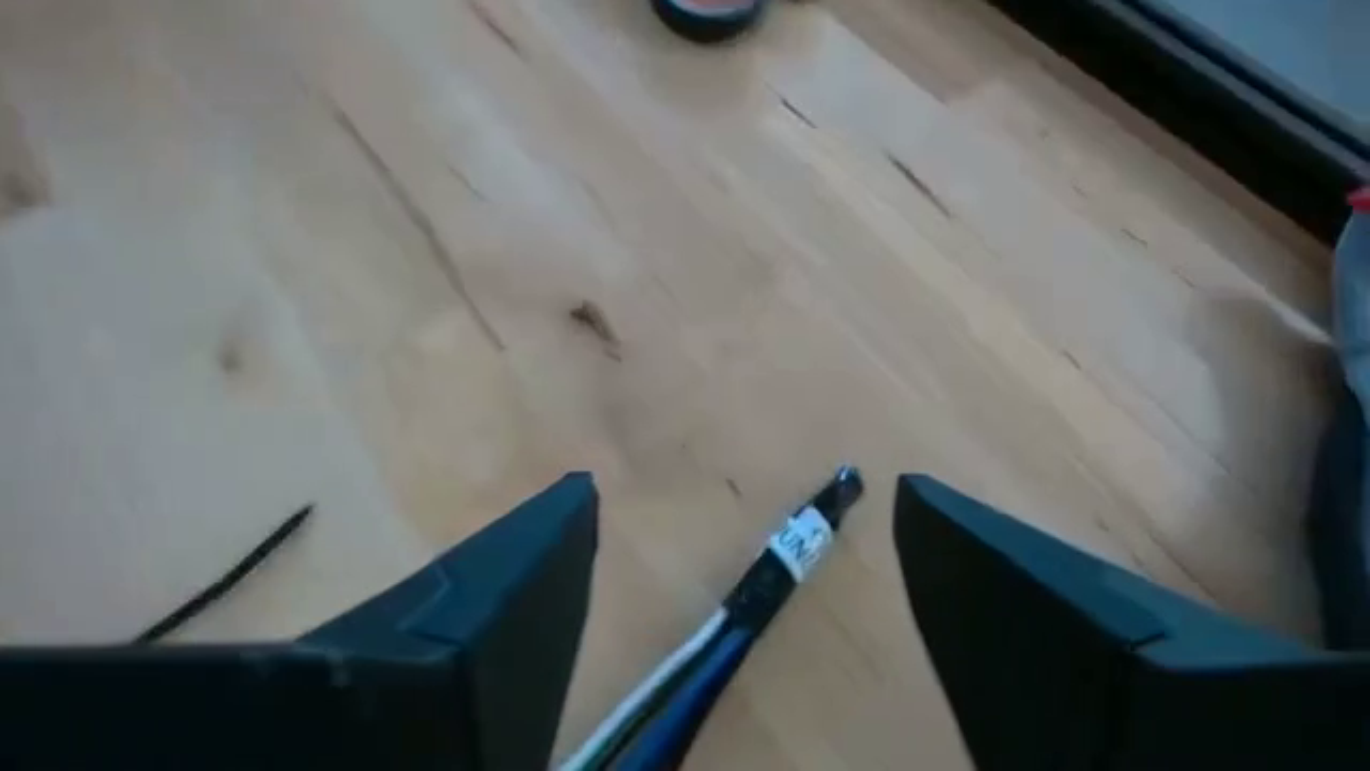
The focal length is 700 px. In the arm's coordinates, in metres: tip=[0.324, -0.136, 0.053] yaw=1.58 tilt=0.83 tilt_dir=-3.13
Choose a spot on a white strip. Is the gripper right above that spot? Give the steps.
White strip: at (801, 542)
Where the gripper would land: (734, 587)
Offset right in the picture ≈ 0.016 m
Offset up in the picture ≈ 0.010 m
Picture right, in the arm's axes = (cos(yaw), sin(yaw)) = (cos(1.58), sin(1.58)) = (-0.009, 1.000)
Picture up, in the arm's axes = (-sin(yaw), cos(yaw)) = (-1.000, -0.009)
Move = offset right · picture right + offset up · picture up = 0.016 · (-0.009, 1.000) + 0.010 · (-1.000, -0.009) = (-0.010, 0.016) m
Target = tip + move = (0.324, -0.136) + (-0.010, 0.016) = (0.314, -0.120) m
Length of the move = √((-0.010)² + 0.016²) = 0.019 m
Lined up (within 0.02 m)? 0.019 < 0.02, so yes
